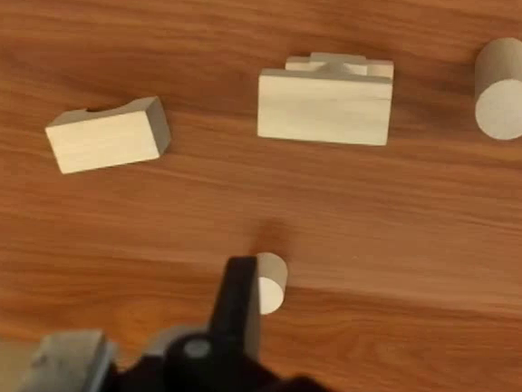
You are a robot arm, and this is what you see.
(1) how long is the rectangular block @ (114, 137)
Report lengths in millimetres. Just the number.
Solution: 67
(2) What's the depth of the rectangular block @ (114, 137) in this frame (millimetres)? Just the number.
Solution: 384
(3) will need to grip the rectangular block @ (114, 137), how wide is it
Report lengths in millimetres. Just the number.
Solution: 32
